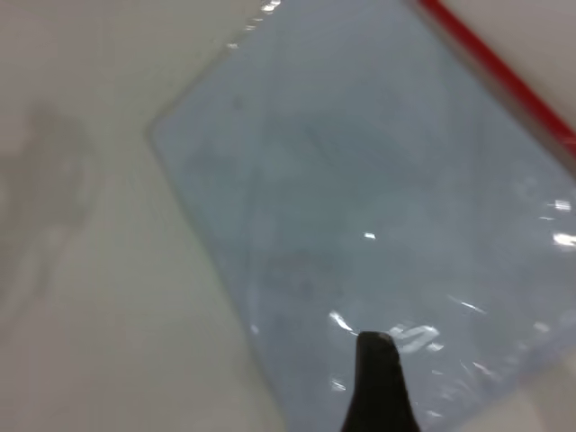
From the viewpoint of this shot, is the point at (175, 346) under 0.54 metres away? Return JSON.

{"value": true}

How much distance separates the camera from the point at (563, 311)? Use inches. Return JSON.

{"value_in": 10.5}

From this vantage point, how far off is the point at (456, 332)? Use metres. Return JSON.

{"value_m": 0.290}

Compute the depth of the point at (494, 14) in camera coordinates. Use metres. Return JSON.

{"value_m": 0.319}

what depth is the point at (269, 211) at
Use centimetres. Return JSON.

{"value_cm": 36.8}

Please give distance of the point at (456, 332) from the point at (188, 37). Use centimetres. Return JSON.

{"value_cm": 30.6}

